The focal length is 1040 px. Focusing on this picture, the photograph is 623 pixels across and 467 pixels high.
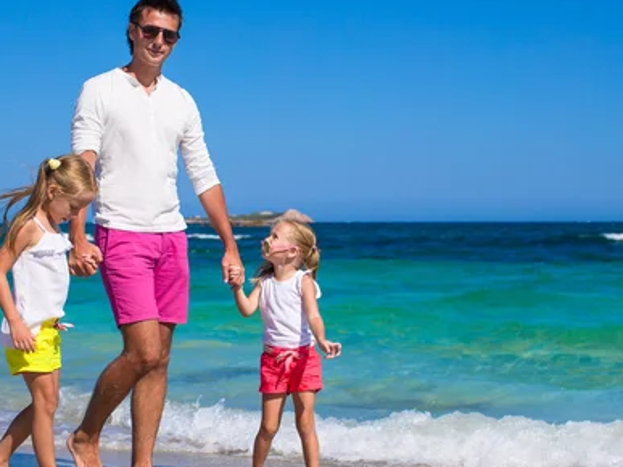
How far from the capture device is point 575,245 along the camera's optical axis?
38.2 m

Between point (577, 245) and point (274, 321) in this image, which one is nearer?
point (274, 321)

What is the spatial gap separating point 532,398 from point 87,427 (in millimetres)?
3935

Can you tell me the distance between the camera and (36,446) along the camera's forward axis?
3.93 m

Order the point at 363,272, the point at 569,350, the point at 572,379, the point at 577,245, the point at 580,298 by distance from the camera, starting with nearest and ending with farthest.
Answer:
the point at 572,379 → the point at 569,350 → the point at 580,298 → the point at 363,272 → the point at 577,245

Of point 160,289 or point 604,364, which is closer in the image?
point 160,289

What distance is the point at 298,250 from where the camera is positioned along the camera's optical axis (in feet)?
14.7

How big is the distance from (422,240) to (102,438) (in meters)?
43.3

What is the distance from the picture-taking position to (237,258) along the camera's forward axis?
4.36 metres

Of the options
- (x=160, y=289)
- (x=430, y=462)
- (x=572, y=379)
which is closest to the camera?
(x=160, y=289)

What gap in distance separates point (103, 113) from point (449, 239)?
46342 mm

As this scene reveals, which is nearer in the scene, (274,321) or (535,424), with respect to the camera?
(274,321)

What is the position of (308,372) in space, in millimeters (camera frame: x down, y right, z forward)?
(590, -14, 4414)

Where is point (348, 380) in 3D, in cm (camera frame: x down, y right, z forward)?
(111, 28, 787)

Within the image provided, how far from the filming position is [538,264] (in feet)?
82.4

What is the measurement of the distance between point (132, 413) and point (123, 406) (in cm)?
224

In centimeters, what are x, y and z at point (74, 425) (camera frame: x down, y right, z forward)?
(117, -143, 626)

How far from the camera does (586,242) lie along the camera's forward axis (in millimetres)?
41098

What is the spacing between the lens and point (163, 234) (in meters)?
4.23

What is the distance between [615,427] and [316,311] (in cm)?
225

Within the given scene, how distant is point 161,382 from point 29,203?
3.10ft

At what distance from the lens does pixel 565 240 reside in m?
44.3

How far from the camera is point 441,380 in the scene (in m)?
8.08
